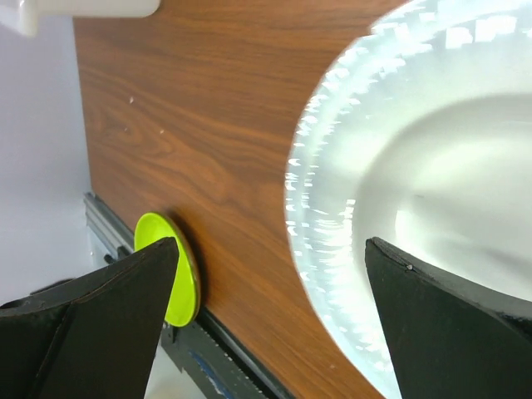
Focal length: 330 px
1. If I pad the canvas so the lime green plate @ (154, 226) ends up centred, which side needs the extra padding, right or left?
Left
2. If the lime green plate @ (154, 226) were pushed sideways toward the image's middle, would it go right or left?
Right
